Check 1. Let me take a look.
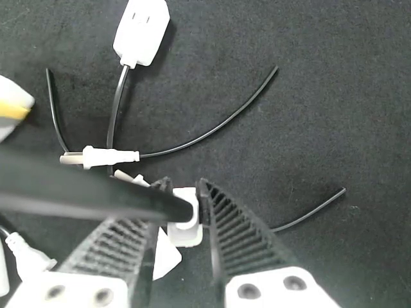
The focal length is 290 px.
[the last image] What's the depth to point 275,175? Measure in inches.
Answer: approximately 8.3 inches
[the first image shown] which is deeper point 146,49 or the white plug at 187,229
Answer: point 146,49
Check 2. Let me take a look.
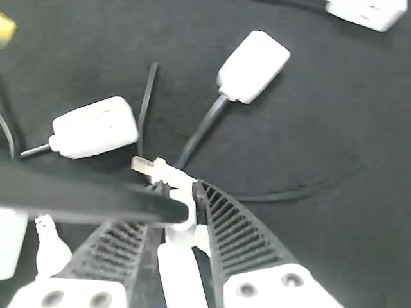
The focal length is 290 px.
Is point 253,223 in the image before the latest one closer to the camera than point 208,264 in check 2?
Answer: yes
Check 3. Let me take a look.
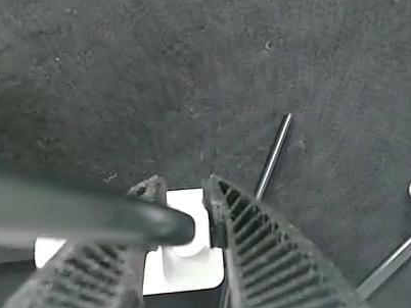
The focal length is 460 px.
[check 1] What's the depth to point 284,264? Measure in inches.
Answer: approximately 3.3 inches
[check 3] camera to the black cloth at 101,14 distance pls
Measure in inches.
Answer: approximately 6.7 inches
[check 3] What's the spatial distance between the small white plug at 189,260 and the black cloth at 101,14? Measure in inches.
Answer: approximately 3.9 inches
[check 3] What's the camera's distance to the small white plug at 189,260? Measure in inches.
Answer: approximately 4.7 inches
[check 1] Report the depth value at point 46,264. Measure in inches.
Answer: approximately 7.8 inches
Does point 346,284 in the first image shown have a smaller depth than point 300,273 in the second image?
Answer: no
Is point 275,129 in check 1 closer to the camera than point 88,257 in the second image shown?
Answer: no
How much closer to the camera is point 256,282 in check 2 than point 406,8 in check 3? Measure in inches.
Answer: 4.2 inches
